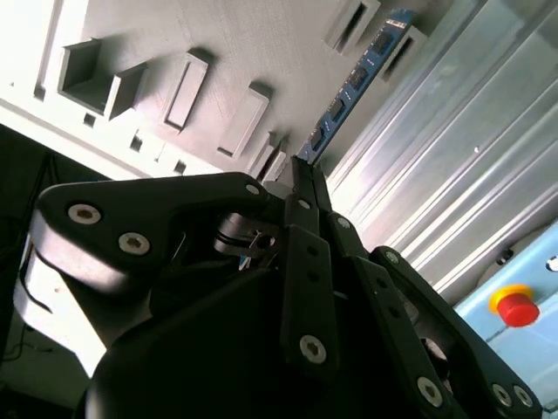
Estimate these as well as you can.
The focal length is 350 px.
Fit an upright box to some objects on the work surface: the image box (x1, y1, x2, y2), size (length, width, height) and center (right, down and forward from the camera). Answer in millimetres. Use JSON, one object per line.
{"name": "gray slotted block", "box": [58, 39, 146, 120], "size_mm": [41, 34, 42], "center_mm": [-118, -90, 233]}

